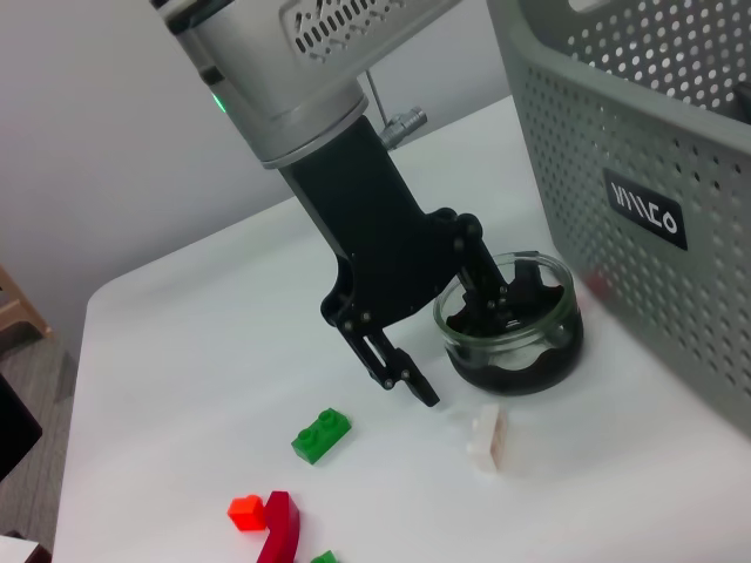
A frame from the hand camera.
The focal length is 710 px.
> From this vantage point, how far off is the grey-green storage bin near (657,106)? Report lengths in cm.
24.4
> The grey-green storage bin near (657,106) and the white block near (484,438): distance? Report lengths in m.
0.173
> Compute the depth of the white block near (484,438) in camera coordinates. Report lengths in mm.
343
